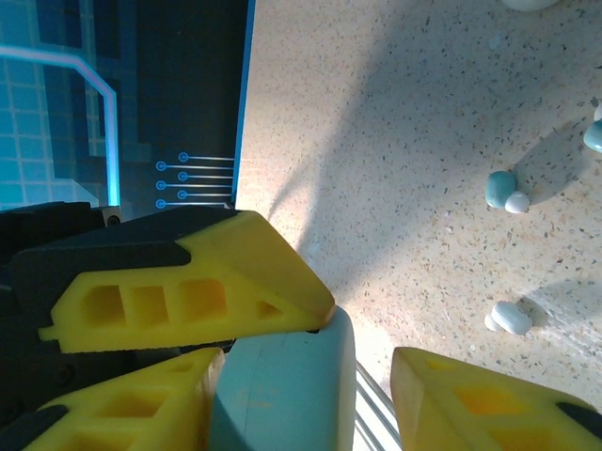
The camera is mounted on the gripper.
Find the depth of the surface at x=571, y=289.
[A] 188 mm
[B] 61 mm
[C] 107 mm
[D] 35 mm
A
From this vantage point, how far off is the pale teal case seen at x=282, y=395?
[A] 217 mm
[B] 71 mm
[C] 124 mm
B
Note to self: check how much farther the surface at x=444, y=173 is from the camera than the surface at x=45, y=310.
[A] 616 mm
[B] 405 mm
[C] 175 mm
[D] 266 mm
C
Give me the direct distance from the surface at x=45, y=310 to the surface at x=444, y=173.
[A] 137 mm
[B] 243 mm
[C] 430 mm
B
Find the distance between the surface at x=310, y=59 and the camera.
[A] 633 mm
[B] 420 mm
B
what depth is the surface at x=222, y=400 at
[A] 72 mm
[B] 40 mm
A
